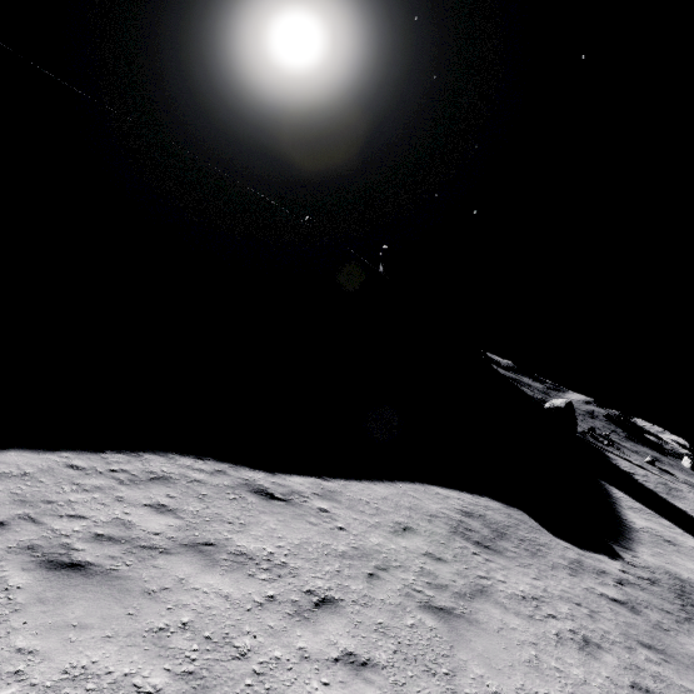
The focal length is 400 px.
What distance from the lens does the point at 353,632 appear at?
5.89 m

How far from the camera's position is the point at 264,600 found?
594cm

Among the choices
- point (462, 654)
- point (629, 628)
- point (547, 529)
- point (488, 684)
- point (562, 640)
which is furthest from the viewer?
point (547, 529)

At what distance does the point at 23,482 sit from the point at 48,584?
2.50 metres

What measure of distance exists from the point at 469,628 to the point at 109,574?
576 centimetres

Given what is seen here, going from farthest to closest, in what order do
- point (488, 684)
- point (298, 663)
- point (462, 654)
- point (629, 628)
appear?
point (629, 628) > point (462, 654) > point (488, 684) > point (298, 663)

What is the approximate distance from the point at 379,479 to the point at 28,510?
8926 millimetres

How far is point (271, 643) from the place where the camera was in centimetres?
525

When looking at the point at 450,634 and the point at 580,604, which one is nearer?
the point at 450,634

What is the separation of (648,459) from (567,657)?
7419cm

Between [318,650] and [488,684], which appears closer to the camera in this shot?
[318,650]

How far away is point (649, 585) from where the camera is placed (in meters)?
13.3

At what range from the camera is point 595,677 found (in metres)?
6.84

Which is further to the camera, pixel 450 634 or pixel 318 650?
pixel 450 634

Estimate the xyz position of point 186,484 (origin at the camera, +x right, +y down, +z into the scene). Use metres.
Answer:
(-3.24, 2.86, 8.37)

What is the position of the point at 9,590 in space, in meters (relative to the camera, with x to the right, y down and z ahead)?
(-3.87, 2.84, 4.84)

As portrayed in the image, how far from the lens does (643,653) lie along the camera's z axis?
837cm

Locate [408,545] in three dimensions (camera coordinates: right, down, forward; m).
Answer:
(1.42, 4.55, 9.05)

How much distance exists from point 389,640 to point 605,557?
41.9 ft

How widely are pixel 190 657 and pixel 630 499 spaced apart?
31708 mm

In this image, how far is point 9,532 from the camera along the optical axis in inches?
224

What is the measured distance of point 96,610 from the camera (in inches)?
194

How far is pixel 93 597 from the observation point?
16.7 ft
